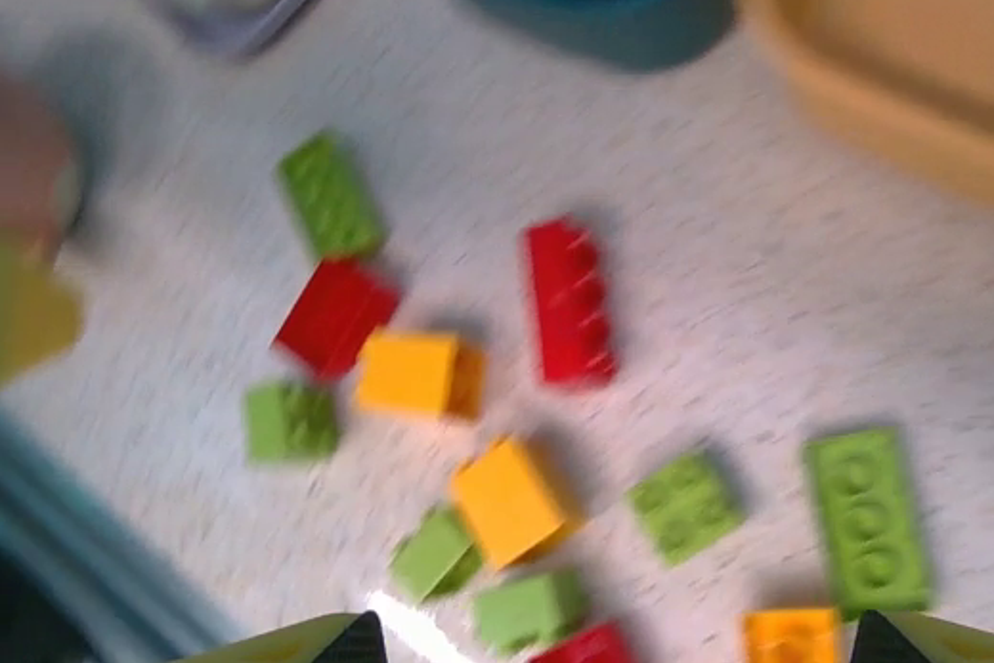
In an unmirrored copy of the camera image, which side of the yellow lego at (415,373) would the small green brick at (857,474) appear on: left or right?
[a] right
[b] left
[a] right
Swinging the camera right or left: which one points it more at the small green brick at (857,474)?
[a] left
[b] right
[b] right
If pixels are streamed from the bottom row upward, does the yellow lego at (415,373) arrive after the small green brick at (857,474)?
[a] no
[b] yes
[b] yes
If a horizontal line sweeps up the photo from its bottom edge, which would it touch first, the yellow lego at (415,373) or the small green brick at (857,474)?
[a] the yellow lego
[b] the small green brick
[b] the small green brick
